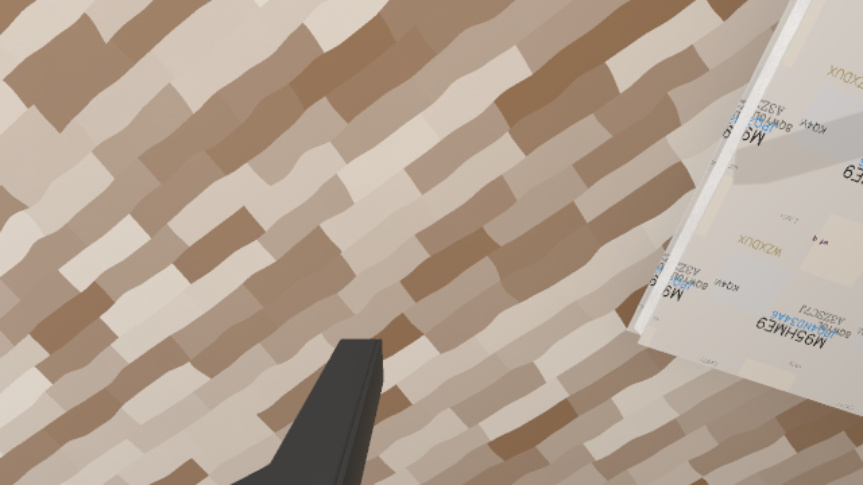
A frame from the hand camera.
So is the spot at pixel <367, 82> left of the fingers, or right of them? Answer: Left
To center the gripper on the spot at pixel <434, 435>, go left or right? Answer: Left
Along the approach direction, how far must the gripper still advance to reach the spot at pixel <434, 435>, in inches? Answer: About 2.9 in
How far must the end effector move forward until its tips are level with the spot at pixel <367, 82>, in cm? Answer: About 7.0 cm
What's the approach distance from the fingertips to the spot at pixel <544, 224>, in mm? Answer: About 72 mm
